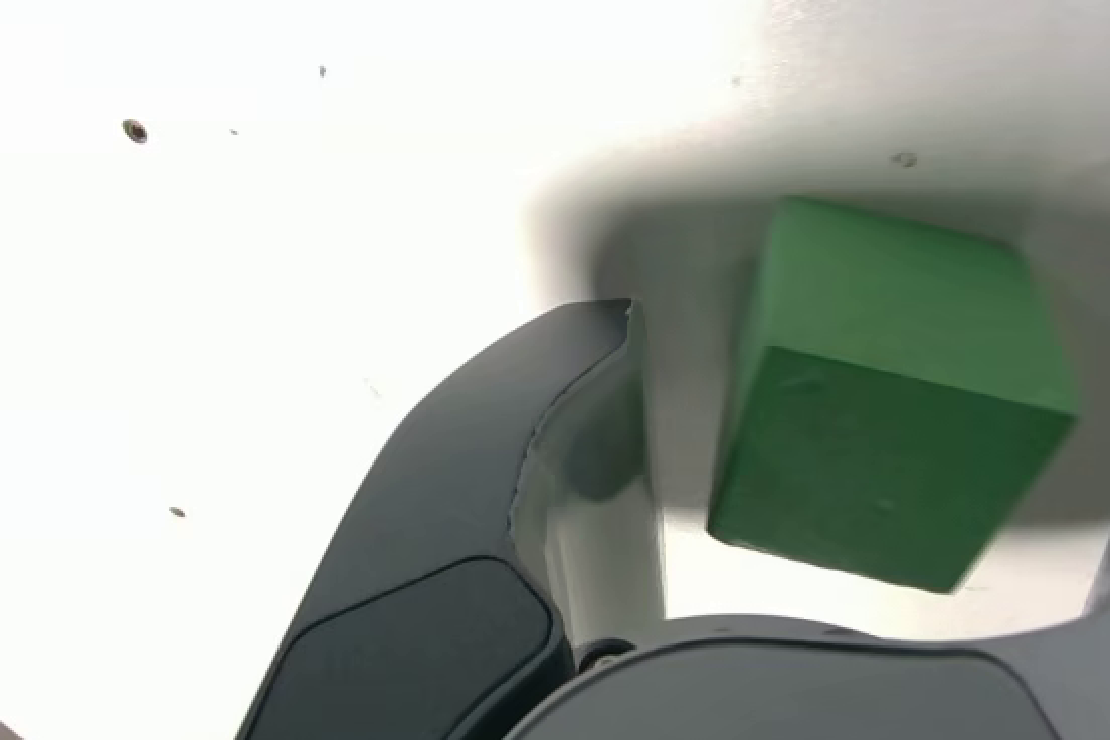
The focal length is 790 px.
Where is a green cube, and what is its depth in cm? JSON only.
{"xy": [905, 399], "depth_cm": 9.5}
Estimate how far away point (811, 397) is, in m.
0.098
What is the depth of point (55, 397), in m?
0.195
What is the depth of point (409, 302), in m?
0.154
